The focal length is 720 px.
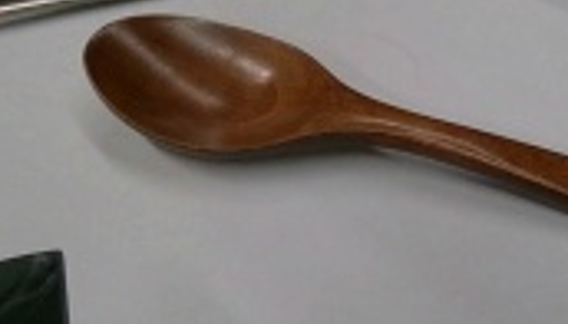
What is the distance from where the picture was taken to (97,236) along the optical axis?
166 mm

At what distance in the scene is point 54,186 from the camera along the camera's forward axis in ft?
0.589

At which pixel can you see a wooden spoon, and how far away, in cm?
[417,137], 15.7 cm

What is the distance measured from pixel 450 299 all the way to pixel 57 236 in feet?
0.297

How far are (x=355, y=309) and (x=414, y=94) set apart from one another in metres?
0.063

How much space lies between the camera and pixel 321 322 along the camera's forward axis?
0.455 feet

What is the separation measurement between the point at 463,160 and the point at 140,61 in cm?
8.2

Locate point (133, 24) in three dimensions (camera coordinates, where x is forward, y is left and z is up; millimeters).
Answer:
(186, 37, 34)

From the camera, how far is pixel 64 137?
19.2 centimetres

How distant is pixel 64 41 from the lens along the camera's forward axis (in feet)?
0.728

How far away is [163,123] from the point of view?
6.85 inches

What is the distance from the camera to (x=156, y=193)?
0.172 meters

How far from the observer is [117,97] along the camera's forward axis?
0.586 feet

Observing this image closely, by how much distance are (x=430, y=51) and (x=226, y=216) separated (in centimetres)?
7.1

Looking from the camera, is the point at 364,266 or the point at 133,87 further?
the point at 133,87

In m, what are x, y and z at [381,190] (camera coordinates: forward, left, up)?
(0.159, -0.022, -0.006)

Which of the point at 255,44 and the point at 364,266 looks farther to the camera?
the point at 255,44

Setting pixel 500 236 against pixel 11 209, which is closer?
pixel 500 236
